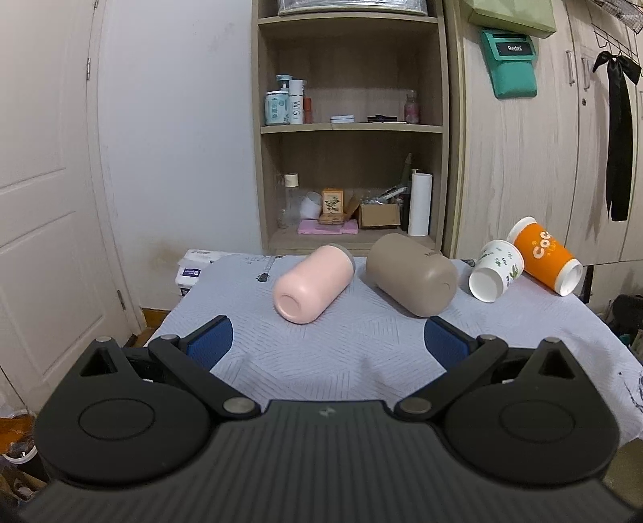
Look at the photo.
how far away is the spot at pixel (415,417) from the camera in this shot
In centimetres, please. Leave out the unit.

5.6

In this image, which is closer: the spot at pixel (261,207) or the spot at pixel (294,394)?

spot at pixel (294,394)

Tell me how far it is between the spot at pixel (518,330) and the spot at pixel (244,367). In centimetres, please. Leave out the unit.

31.0

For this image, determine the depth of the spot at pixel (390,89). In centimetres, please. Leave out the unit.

88.1

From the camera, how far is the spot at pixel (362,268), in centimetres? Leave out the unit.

46.5

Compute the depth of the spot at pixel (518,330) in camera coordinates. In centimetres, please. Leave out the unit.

29.4

